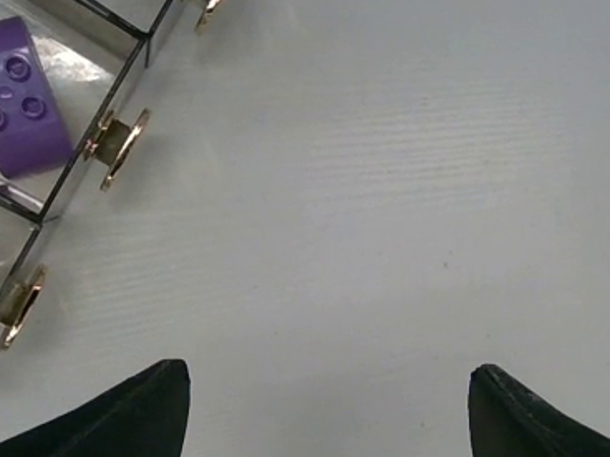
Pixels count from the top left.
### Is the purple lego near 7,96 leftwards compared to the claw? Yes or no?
yes

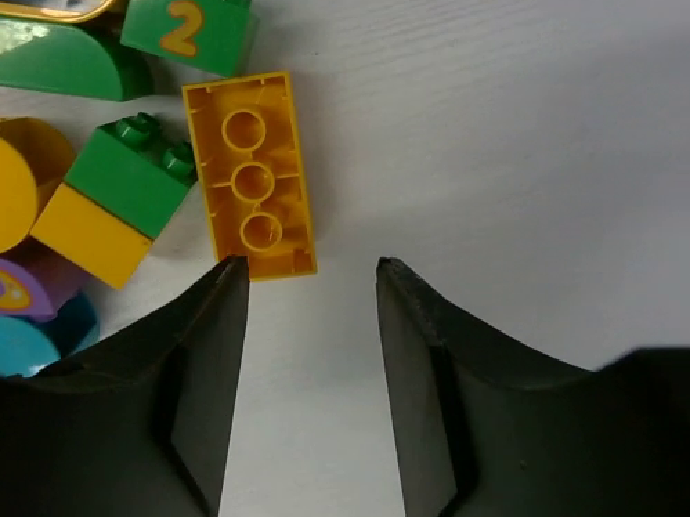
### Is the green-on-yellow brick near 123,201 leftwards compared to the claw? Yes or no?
yes

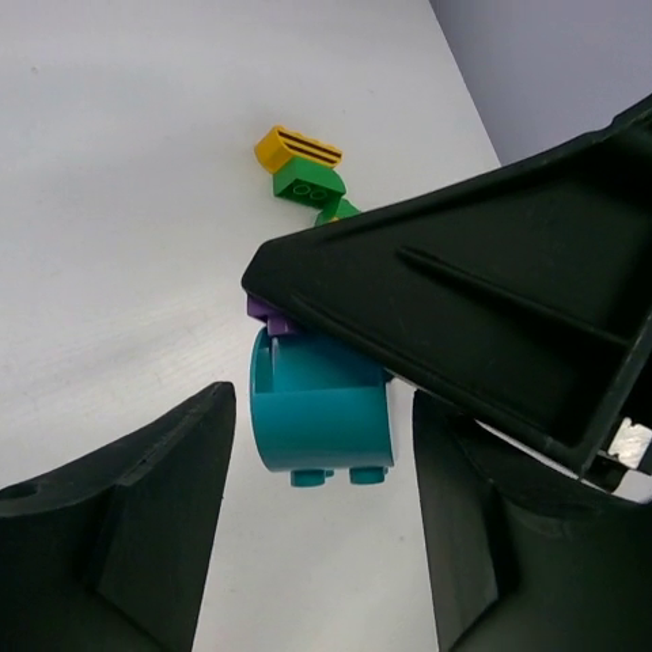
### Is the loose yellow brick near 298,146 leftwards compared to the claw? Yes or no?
yes

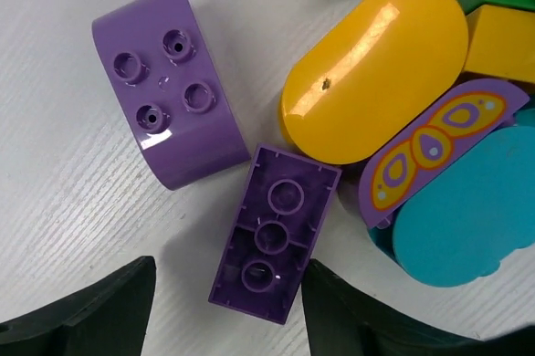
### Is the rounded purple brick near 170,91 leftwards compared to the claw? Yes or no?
yes

